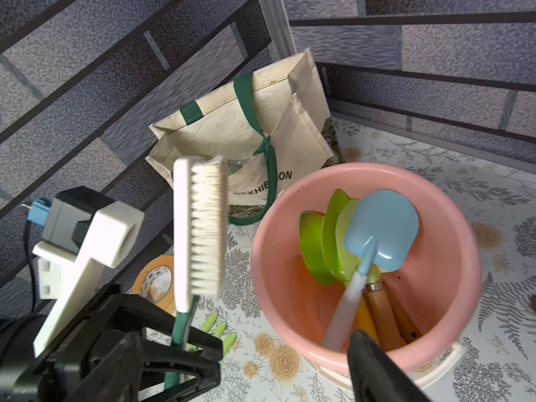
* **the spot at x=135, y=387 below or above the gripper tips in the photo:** below
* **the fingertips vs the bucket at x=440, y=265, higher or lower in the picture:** lower
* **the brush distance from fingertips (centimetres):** 7.9
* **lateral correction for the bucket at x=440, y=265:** right
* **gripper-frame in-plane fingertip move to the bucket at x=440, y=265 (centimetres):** right 20.8, down 10.9
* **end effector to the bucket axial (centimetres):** 16.7
